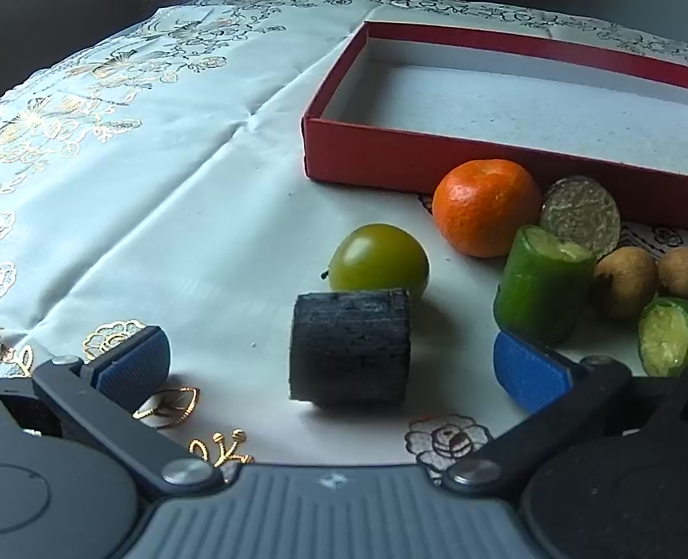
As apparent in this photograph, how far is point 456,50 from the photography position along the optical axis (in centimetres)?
35.0

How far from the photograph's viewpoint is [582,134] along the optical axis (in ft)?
0.934

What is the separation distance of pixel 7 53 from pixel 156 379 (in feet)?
2.627

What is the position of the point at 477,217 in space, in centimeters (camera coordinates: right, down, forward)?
(5.2, -2.3, 18.7)

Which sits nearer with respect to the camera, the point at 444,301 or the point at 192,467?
the point at 192,467

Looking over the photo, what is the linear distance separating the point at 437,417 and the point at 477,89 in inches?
10.34

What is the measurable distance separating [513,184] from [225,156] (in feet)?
0.527

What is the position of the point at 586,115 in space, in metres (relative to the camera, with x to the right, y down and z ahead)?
(0.173, -0.110, 0.303)

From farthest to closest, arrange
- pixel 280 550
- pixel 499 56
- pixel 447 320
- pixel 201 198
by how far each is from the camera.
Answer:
pixel 499 56
pixel 201 198
pixel 447 320
pixel 280 550

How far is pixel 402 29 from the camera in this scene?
1.148 feet

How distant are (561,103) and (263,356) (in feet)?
0.918

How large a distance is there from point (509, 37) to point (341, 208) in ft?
0.752

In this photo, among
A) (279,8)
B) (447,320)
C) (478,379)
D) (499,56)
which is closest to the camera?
(478,379)

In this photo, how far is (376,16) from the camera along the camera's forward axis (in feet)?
1.572

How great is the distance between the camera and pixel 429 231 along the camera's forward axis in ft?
0.716

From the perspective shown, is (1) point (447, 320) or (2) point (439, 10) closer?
(1) point (447, 320)

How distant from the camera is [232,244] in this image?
0.212 metres

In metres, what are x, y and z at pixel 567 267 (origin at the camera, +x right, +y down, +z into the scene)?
(0.076, -0.002, 0.156)

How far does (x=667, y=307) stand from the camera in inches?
5.76

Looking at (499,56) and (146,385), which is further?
(499,56)

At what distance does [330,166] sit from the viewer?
0.236m

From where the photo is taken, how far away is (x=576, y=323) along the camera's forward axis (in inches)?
6.86

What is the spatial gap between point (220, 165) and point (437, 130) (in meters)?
0.129
